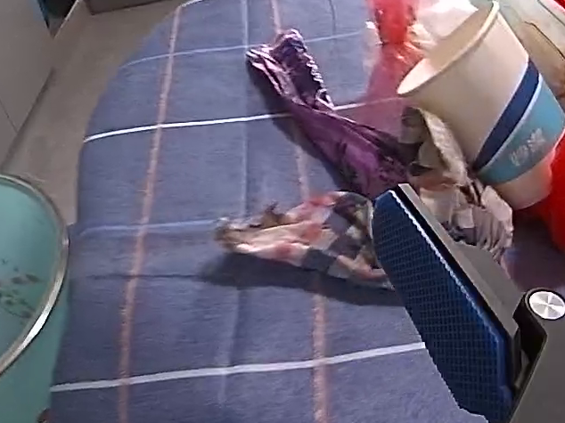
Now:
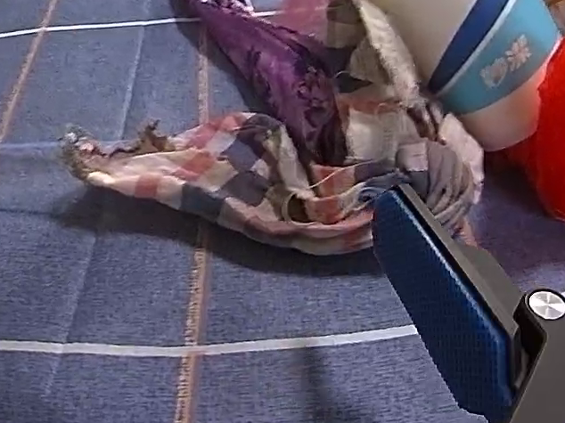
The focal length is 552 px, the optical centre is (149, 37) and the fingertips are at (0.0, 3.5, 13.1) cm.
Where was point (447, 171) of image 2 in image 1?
[487, 226]
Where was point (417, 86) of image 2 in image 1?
[466, 170]
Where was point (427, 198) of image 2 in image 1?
[473, 246]
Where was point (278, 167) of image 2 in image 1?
[367, 231]
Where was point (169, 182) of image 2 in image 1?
[297, 247]
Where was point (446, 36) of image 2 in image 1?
[484, 133]
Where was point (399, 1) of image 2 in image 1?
[452, 111]
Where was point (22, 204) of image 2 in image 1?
[176, 270]
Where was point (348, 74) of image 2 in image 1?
[418, 163]
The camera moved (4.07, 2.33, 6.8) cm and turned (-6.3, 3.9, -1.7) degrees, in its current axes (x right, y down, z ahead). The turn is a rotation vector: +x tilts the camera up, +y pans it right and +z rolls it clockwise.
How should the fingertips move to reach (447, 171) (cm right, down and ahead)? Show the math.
Same point in image 1: (487, 226)
Lens distortion: too large to triangulate
Depth ≈ 14.3 cm
Right of the camera ≈ 8.9 cm
Down from the camera ≈ 4.0 cm
From the fingertips = (right, down, depth) - fingertips = (8.9, 4.0, 14.3) - (0.0, 3.5, 13.1) = (8.9, 0.5, 1.2) cm
Between the fingers? no
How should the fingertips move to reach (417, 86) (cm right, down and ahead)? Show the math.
Same point in image 1: (466, 170)
Lens distortion: too large to triangulate
Depth ≈ 15.0 cm
Right of the camera ≈ 8.0 cm
Down from the camera ≈ 1.5 cm
From the fingertips = (right, down, depth) - fingertips = (8.0, 1.5, 15.0) - (0.0, 3.5, 13.1) = (8.0, -2.0, 1.9) cm
Between the fingers? no
